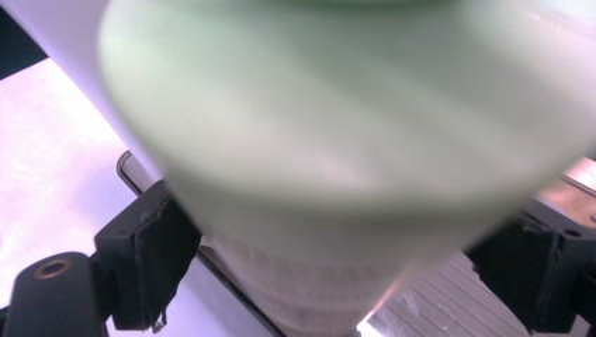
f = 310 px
In this picture, how far from the camera is the surface at x=26, y=77? Use centimeters. Leave out the unit.
31.7

What's the distance to the surface at x=59, y=162 from the camera position? Use centimeters. Leave out the unit.
25.7

how about the surface at x=56, y=97, is it farther than 15 cm from the camera
Yes

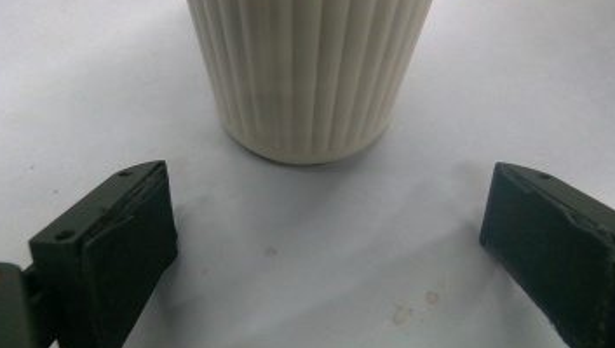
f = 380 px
In this picture, how far from the camera is the surface at x=333, y=133? Use centimeters. Leave out the unit.
9.9

What's the distance to the surface at x=551, y=268 from the camera position? Use centimeters. Leave out the unit.
7.2

how about the surface at x=535, y=327, is it farther than 22 cm from the camera
No

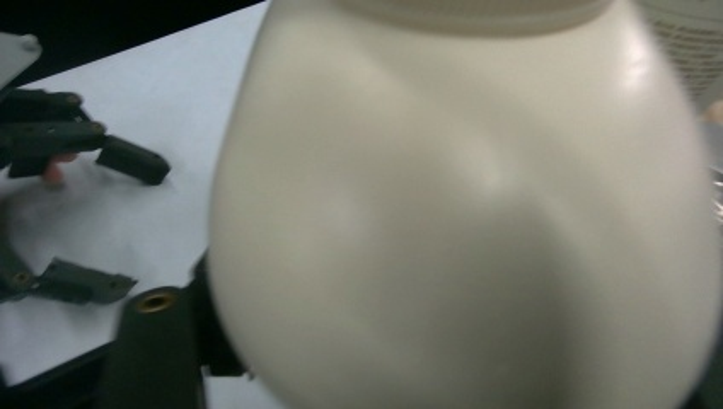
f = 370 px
In this picture, how far from the camera is the surface at x=212, y=84? Use centimeters. Leave out the unit.
32.8

What's the distance to the surface at x=142, y=48 from the camera position? Use centimeters. Leave out the unit.
35.9

how about the surface at x=239, y=385, is it farther than 10 cm from the camera
Yes

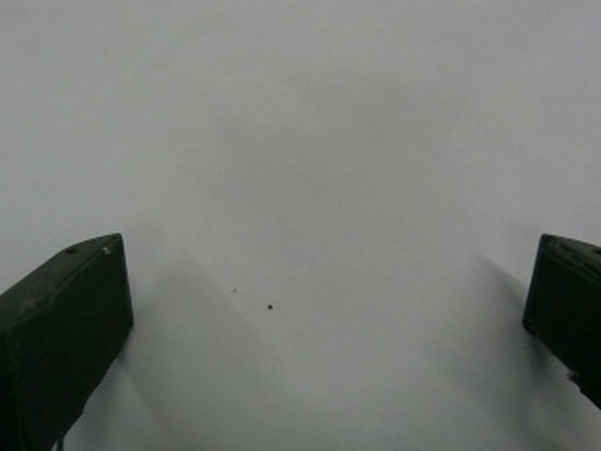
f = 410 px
In this picture, how far from the camera is the surface at x=100, y=205? Use centimeters. Leave out the unit.
10.9

What's the distance to the surface at x=51, y=181 from the camera position? Use centimeters. Leave out the unit.
11.2

how about the surface at x=573, y=329, is it farther than 10 cm from the camera
No

